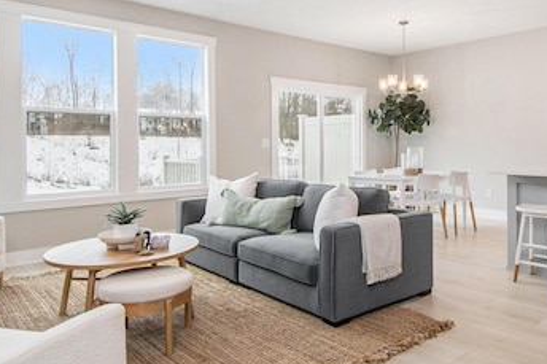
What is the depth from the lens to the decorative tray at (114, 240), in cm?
294.9
